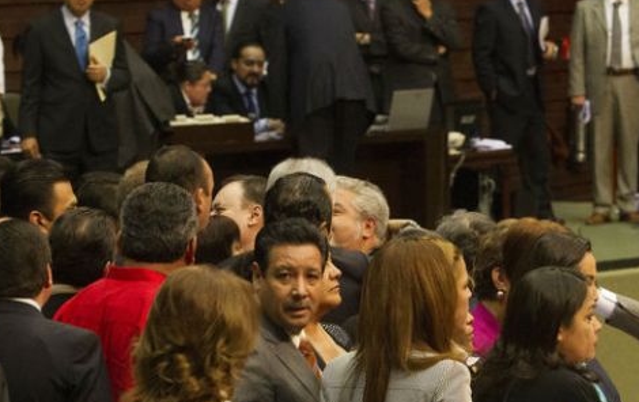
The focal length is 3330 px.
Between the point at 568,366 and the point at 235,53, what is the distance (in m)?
10.8

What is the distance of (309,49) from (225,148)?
688mm

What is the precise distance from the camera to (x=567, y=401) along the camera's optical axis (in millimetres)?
6641

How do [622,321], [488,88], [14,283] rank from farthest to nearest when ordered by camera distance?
[488,88], [622,321], [14,283]

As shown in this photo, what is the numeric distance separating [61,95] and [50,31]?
1.00 ft

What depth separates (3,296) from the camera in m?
6.71

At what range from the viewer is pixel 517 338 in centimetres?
677

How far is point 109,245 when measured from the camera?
772cm

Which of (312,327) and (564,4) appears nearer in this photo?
(312,327)

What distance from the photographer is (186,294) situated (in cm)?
561

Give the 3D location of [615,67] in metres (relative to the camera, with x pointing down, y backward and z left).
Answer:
(-0.82, -20.23, -1.80)

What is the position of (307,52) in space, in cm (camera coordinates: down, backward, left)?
(-73, -1630, 6)

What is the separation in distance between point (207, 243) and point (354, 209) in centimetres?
75

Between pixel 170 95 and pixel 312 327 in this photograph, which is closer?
pixel 312 327

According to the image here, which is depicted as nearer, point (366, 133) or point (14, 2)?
point (366, 133)

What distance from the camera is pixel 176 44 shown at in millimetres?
17147

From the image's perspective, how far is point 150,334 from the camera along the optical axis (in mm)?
5662

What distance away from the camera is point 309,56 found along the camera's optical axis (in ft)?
53.4

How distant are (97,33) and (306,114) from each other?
119 cm

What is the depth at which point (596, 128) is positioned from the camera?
67.3 ft

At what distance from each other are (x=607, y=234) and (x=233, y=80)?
2.65 meters

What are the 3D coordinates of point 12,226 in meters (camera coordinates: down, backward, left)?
(0.05, -6.67, 0.61)

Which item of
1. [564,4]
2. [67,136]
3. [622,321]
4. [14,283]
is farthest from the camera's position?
[564,4]
